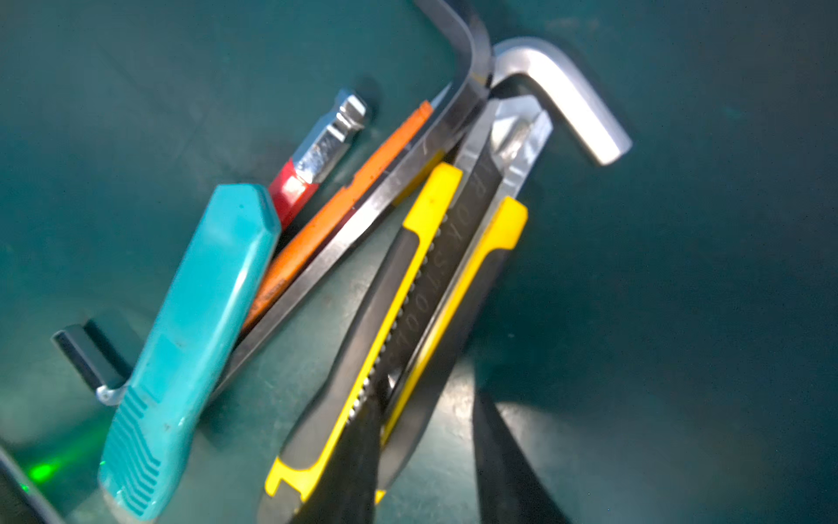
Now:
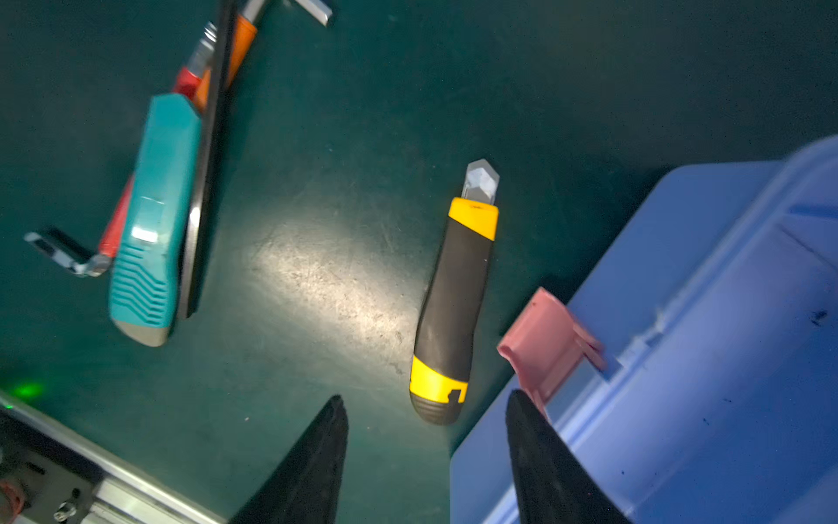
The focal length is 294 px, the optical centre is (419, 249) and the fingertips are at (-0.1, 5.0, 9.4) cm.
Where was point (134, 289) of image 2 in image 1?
[125, 455]
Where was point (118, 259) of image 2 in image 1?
[120, 404]
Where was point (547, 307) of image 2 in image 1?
out of view
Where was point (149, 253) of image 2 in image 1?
[150, 415]
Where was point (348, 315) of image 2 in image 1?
out of view
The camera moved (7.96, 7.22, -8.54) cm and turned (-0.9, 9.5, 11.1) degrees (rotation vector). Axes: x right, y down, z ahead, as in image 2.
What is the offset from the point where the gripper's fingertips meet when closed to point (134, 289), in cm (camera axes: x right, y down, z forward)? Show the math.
Same point in image 1: (125, 455)
Lens distortion: small
Without the rotation = (125, 455) rotated by (0.9, -9.5, -11.1) degrees = (71, 555)
Disparity in y = 555 - 289 = 266 px
Pixels from centre = 555 - 249 = 306 px
Depth = (focal length · move down - pixels from centre · move ahead) / disparity = (294 · 7.22 - 306 · (-8.54)) / 266 = (2122.68 - (-2613.24)) / 266 = 4735.92 / 266 = 17.8 cm
Right of the camera ≈ -17.4 cm
Down from the camera ≈ 2.3 cm
Offset = (right, down, depth) - fingertips = (-17.4, 2.3, 17.8) - (-0.1, 5.0, 9.4) = (-17.3, -2.7, 8.4) cm
Would the fingertips close on that exact spot? no
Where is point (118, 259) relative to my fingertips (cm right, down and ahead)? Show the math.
Same point in image 1: (120, 404)
Lens distortion: small
Without the rotation = (120, 404) rotated by (0.9, -9.5, -11.1) degrees = (51, 500)
Disparity in y = 500 - 259 = 241 px
Pixels from centre = 500 - 249 = 251 px
Depth = (focal length · move down - pixels from centre · move ahead) / disparity = (294 · 7.22 - 251 · (-8.54)) / 241 = (2122.68 - (-2143.54)) / 241 = 4266.22 / 241 = 17.7 cm
Right of the camera ≈ -18.3 cm
Down from the camera ≈ 0.5 cm
Offset = (right, down, depth) - fingertips = (-18.3, 0.5, 17.7) - (-0.1, 5.0, 9.4) = (-18.2, -4.5, 8.3) cm
Would the fingertips close on that exact spot? no
